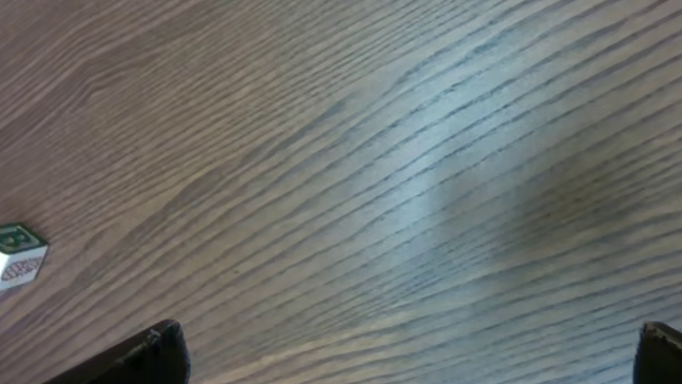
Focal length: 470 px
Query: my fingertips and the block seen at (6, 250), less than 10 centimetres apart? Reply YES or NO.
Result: NO
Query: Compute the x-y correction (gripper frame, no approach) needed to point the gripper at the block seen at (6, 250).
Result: left by 25.8 centimetres and down by 9.3 centimetres
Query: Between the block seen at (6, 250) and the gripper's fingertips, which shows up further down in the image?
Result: the gripper's fingertips
